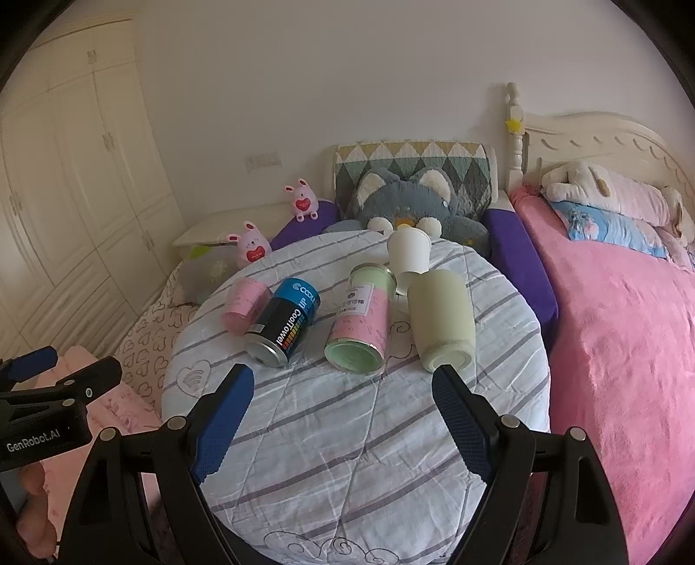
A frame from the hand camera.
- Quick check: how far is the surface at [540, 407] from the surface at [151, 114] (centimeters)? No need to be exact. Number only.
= 245
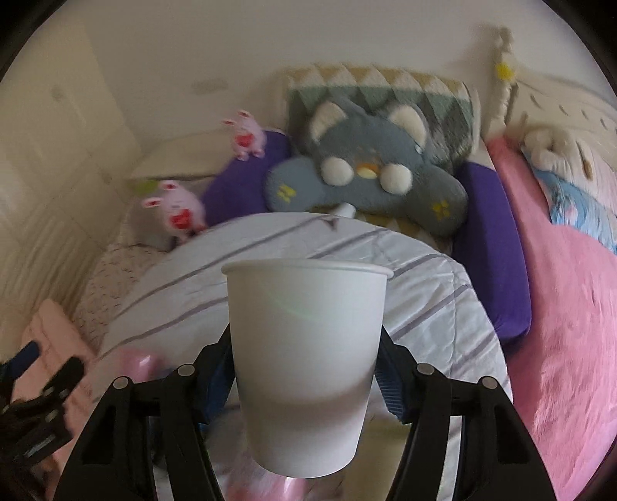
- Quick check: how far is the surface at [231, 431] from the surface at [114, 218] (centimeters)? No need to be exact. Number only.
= 193
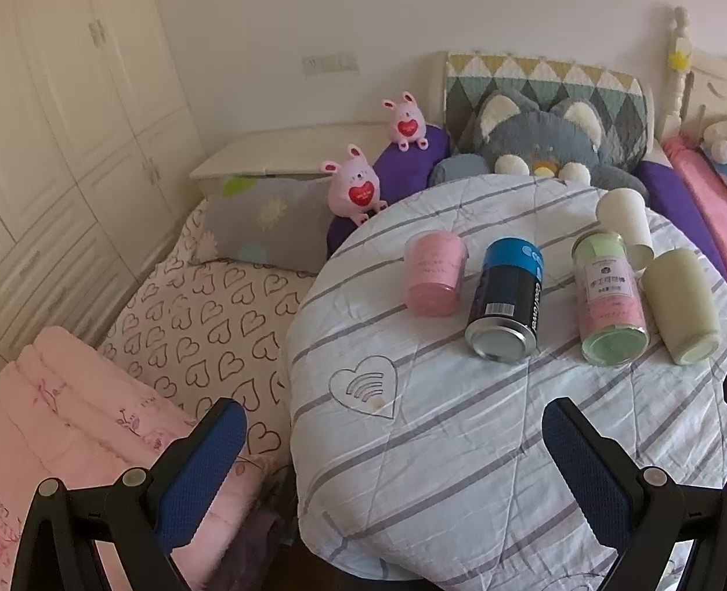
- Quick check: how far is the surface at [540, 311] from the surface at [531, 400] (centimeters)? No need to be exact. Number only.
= 11
